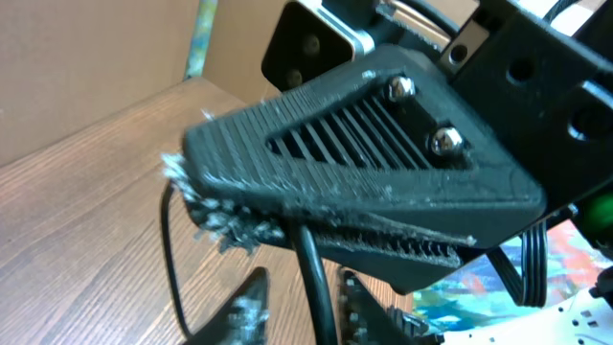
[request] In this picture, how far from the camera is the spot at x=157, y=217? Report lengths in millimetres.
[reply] 586 mm.
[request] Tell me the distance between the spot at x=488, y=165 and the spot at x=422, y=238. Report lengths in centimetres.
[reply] 2.6 cm.
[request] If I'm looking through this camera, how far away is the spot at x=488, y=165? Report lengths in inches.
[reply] 3.1 in.
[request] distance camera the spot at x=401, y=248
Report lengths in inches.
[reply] 3.2 in.
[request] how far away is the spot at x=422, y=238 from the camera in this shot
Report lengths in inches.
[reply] 3.0 in.
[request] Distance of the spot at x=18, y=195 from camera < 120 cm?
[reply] Yes.
